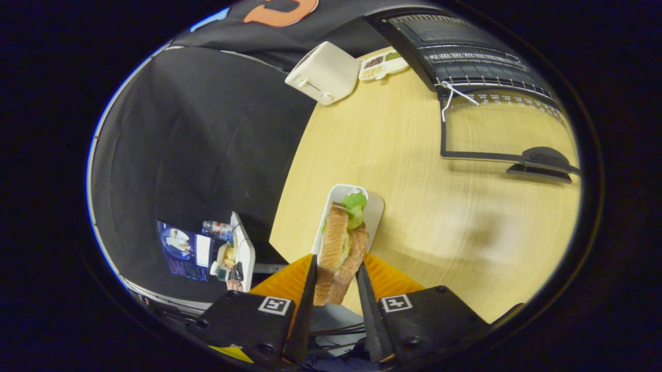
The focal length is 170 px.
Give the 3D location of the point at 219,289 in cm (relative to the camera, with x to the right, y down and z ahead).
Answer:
(-93.6, 90.1, 89.7)

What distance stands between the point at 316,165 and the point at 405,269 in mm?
330

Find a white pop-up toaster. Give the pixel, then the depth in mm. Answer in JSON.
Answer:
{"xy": [323, 72], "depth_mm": 285}

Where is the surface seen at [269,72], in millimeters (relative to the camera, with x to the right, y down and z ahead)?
(-321, -677, 576)

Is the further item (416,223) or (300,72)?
(300,72)

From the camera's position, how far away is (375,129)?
0.988 ft

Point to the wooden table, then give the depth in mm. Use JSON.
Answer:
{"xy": [414, 154], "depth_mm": 227}

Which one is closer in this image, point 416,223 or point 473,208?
point 473,208

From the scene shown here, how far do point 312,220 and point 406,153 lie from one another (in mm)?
238

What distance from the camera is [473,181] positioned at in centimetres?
15.1

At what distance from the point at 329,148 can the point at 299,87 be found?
201 millimetres

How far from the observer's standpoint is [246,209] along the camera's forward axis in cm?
92.4

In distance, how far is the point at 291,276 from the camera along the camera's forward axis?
0.101m

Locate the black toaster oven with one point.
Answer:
(455, 47)

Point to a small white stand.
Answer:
(243, 252)

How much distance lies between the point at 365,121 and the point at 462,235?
0.301 metres

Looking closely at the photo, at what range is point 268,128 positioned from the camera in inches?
30.81

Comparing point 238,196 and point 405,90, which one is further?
point 238,196

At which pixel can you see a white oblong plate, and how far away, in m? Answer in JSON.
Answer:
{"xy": [375, 209], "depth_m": 0.225}

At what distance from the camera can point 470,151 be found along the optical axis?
6.30 inches

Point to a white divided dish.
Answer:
(383,64)

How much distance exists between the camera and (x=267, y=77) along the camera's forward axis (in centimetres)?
59.1

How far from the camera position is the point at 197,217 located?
2.502 feet
